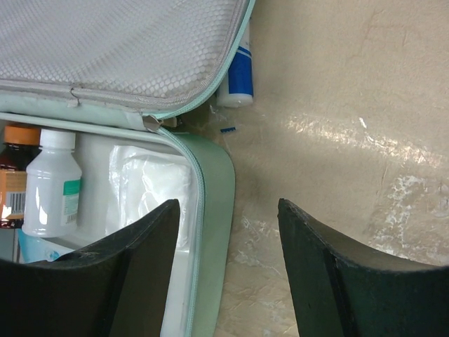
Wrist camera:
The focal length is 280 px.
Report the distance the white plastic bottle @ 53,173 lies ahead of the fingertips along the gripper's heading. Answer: 7.9 cm
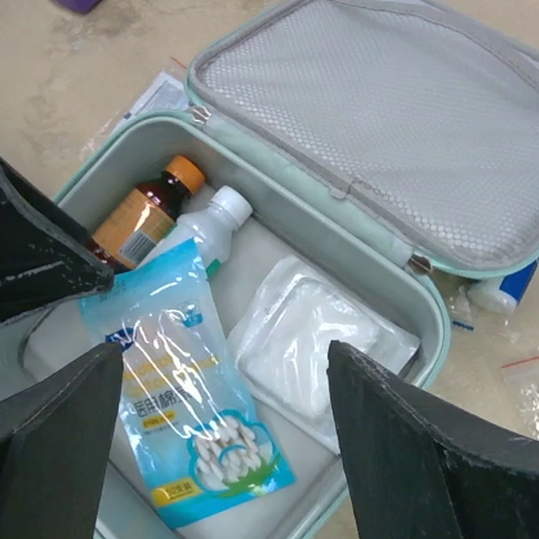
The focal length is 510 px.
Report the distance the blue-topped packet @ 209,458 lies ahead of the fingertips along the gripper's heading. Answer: 4.6 cm
